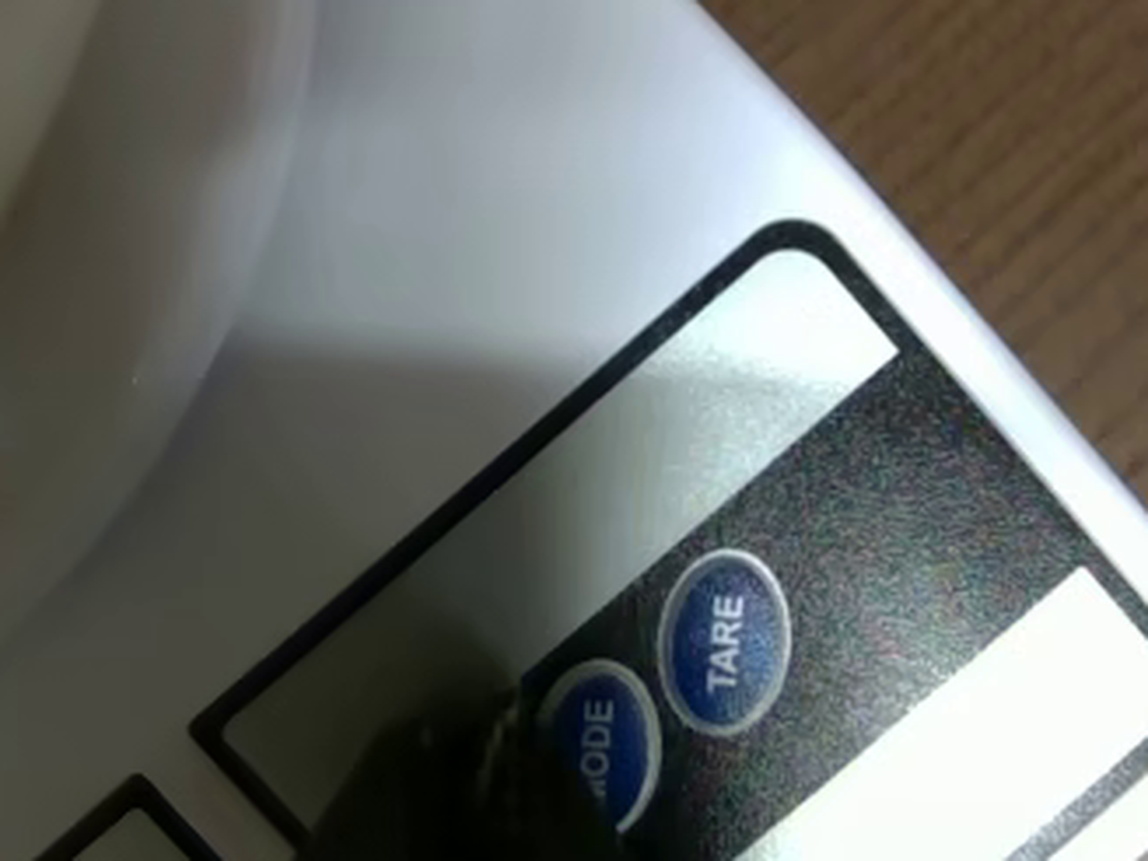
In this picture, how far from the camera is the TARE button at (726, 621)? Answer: 9.4 cm.
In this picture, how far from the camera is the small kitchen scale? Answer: 9.4 cm.
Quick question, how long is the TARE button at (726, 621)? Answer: 1.5 cm.
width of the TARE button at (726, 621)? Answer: 1.1 cm.
